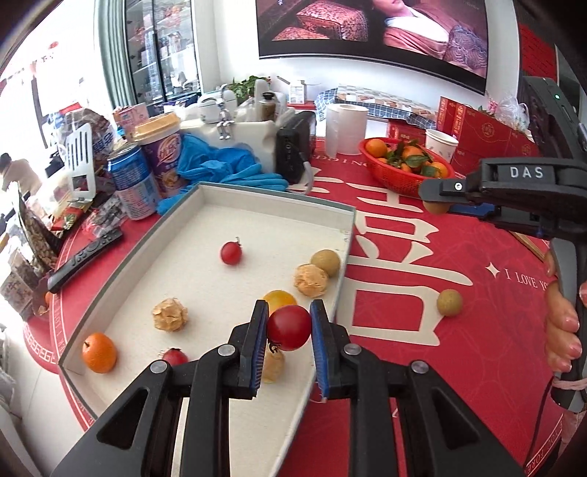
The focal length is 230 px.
Measured from the camera, the red cherry tomato at pixel column 289, row 327 is 0.101 m away.
The depth at the white tray at pixel column 219, row 219 is 0.269 m.
The point at column 113, row 227 has a depth from the camera of 0.274 m.
A string stretched from the red cherry tomato at pixel column 289, row 327 to the point at column 113, row 227 would measure 0.331 m.
